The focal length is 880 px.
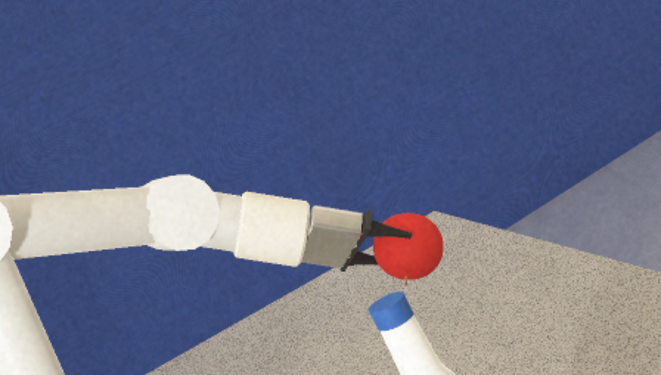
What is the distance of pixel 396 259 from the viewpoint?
93.2 centimetres

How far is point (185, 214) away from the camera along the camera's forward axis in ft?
2.92

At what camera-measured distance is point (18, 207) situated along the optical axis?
2.588 feet

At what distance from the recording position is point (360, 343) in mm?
1525

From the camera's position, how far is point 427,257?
0.93 m

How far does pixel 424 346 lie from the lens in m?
0.66
